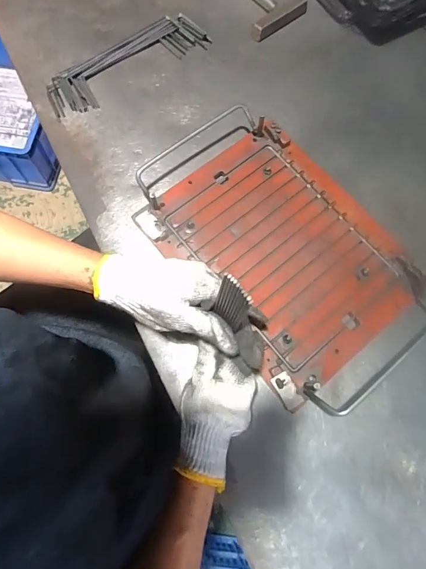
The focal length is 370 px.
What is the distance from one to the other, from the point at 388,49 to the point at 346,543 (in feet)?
2.19

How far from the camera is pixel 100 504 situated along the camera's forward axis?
27.7 cm

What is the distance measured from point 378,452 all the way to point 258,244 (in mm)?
265

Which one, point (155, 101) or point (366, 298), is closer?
point (366, 298)

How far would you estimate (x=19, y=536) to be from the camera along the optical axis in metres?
0.21

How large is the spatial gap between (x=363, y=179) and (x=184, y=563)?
0.48 meters

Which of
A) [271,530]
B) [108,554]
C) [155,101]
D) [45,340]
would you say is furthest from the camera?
[155,101]

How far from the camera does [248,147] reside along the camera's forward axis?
498 mm

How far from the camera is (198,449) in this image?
0.35m

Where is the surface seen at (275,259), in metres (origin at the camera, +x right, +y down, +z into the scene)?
(0.077, -0.033, 0.460)

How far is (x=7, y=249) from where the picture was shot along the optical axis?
32.9cm

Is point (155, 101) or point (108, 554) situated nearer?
point (108, 554)

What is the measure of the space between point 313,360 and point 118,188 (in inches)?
13.04

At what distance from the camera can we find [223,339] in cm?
32.3

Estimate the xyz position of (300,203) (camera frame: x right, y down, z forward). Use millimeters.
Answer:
(115, -108, 479)

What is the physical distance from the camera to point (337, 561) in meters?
0.40

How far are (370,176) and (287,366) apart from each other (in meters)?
0.29

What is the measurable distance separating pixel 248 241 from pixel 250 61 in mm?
307

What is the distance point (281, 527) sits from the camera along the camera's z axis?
40.3 cm

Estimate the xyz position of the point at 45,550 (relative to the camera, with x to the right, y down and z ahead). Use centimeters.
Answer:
(-9.8, 15.3, 22.3)

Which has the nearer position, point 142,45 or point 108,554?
point 108,554

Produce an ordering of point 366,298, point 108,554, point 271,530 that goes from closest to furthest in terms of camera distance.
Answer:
point 108,554, point 271,530, point 366,298

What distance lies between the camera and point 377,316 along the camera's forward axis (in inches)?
17.73
